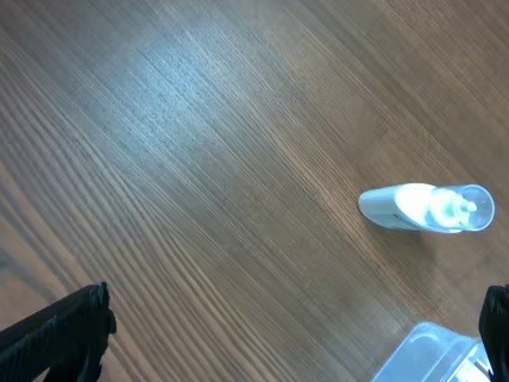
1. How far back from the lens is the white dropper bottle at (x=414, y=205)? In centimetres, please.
about 28.2 centimetres
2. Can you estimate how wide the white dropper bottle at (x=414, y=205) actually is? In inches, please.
about 1.3 inches
